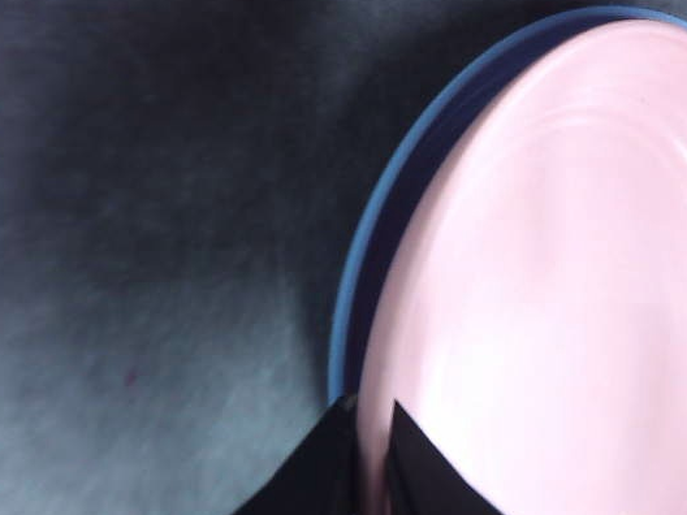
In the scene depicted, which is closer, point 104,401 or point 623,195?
point 104,401

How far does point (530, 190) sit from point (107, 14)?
0.121 meters

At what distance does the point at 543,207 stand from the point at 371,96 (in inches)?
2.46

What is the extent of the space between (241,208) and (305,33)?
5.0cm

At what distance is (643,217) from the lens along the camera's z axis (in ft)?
0.658

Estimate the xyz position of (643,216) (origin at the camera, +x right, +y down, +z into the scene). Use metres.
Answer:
(0.103, -0.014, 0.201)

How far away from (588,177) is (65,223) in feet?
0.496

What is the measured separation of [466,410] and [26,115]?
132 millimetres

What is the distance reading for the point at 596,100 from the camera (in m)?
0.179

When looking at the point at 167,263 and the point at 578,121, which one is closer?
the point at 167,263

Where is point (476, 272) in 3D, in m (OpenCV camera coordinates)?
(0.038, 0.004, 0.169)

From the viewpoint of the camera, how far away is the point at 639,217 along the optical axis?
0.200 m

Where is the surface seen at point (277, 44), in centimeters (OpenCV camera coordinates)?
(-1.7, -5.5, 15.6)

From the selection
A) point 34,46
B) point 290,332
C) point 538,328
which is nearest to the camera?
point 34,46

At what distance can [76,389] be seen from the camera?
0.464ft

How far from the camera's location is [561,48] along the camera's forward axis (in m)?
0.159

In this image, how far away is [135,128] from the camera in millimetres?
143

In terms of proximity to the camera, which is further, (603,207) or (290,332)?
(603,207)

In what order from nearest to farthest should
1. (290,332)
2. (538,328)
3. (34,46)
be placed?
(34,46) < (290,332) < (538,328)

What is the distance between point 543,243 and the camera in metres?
0.181

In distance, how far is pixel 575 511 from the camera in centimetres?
18.6

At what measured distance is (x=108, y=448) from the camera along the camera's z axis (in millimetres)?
145

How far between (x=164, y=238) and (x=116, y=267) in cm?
1.3
